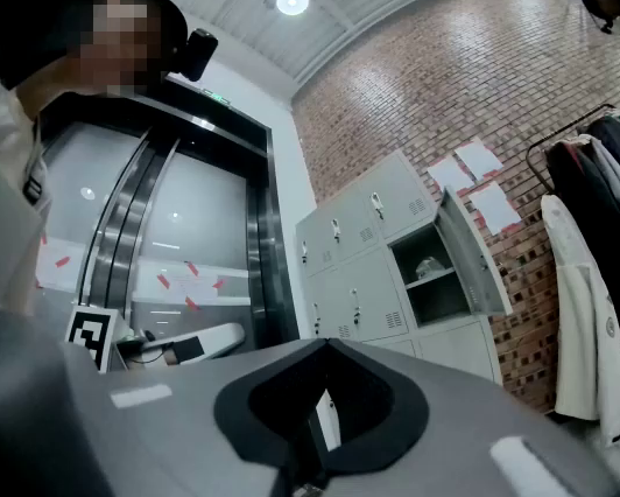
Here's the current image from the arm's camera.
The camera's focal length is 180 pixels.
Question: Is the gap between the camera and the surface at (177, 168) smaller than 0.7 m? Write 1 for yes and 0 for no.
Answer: 0

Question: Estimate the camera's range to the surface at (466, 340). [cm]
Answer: roughly 45.8 cm

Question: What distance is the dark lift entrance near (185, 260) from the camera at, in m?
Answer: roughly 0.959 m

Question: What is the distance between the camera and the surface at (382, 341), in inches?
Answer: roughly 27.9 in

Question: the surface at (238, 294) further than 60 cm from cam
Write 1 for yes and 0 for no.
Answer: 1

